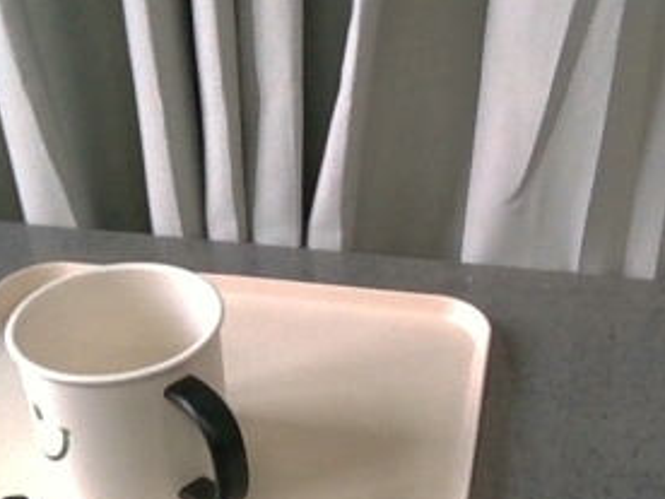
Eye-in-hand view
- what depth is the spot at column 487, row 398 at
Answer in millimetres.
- I'd estimate 512 millimetres.
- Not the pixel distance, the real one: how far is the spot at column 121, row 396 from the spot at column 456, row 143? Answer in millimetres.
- It comes to 317 millimetres.
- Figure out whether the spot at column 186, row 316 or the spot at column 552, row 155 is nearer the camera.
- The spot at column 186, row 316 is closest.
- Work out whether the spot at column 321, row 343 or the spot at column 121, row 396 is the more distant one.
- I'd go with the spot at column 321, row 343.
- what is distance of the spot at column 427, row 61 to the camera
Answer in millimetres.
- Somewhere near 597 millimetres.
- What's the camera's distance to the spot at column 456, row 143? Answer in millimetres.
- 625 millimetres from the camera.
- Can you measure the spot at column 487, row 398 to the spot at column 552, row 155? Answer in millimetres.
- About 157 millimetres apart.
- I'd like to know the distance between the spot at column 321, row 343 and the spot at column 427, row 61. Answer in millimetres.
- I get 186 millimetres.
